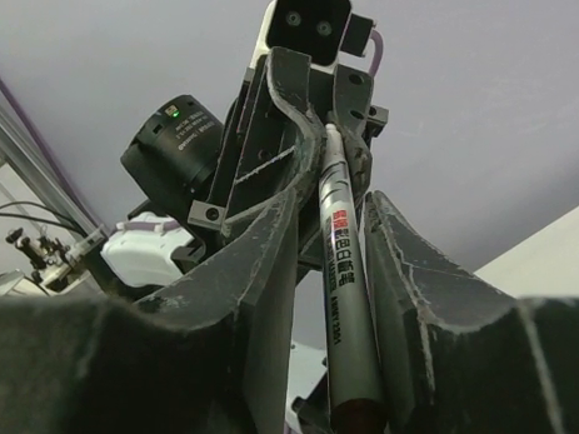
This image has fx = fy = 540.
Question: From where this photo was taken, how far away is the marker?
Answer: Approx. 9.1 centimeters

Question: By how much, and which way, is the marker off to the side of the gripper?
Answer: Right: 0.5 centimeters

